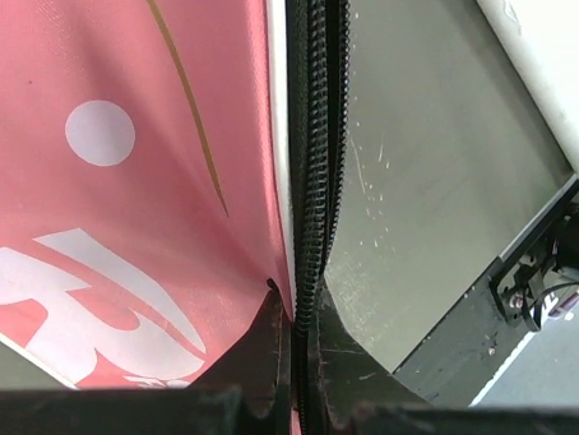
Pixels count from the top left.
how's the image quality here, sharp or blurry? Evenly lit and mostly sharp, though the gripper at the bottom edge is a bit soft.
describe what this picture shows Dark gripper fingers pinch the zippered edge of a pink item with white printed shapes, over a scuffed grey surface with some dark hardware and wires off to the right.
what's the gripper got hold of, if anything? edge of a pink item with a black zipper
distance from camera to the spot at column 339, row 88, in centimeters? 9.0 centimetres
